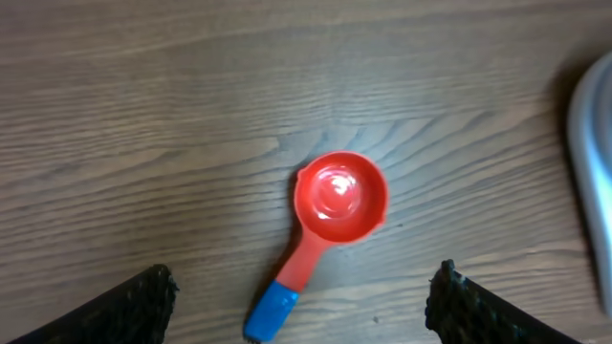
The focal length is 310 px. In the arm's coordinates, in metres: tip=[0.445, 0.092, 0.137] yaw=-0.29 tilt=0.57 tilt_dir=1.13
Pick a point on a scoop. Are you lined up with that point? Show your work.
Scoop: pixel (340, 201)
Where the gripper would land: (287, 236)
Gap right in the picture ~ 0.038 m
Gap up in the picture ~ 0.028 m
Picture right, in the arm's axes = (cos(yaw), sin(yaw)) = (cos(-0.29), sin(-0.29)) = (0.958, -0.286)
Picture up, in the arm's axes = (-sin(yaw), cos(yaw)) = (0.286, 0.958)
Move = gap right * picture right + gap up * picture up = 0.038 * (0.958, -0.286) + 0.028 * (0.286, 0.958) = (0.044, 0.016) m
Target = tip + move = (0.445, 0.092) + (0.044, 0.016) = (0.489, 0.108) m
Distance to move = sqrt(0.044**2 + 0.016**2) = 0.047 m
Lined up (within 0.02 m)? 0.047 >= 0.02, so no
